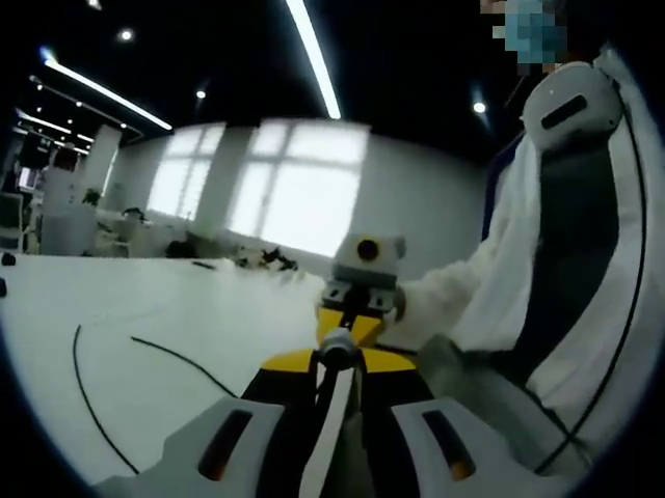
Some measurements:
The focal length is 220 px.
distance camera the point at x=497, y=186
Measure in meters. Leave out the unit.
1.99

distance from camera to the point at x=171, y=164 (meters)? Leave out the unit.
2.85

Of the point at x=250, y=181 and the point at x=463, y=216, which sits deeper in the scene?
point at x=250, y=181

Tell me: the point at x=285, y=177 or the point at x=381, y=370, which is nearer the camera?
point at x=381, y=370

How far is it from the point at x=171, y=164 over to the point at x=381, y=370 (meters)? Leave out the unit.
4.30

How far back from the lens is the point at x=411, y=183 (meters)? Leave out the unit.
2.40

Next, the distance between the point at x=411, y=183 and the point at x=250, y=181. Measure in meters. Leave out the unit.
2.04

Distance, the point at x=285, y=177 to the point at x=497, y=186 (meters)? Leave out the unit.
2.61

